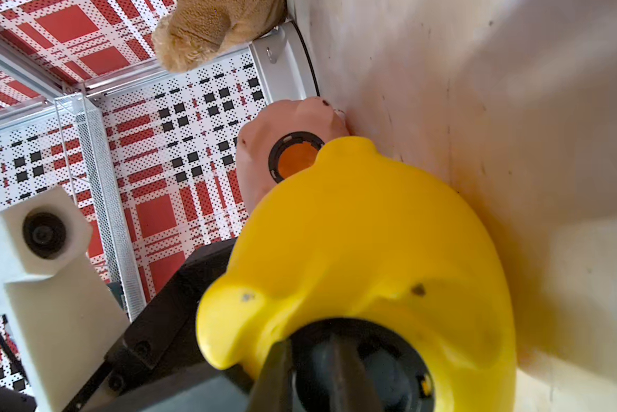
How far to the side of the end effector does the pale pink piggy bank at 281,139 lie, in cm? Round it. About 2 centimeters left.
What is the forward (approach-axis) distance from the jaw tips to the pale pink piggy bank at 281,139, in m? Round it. About 0.18 meters along the axis.
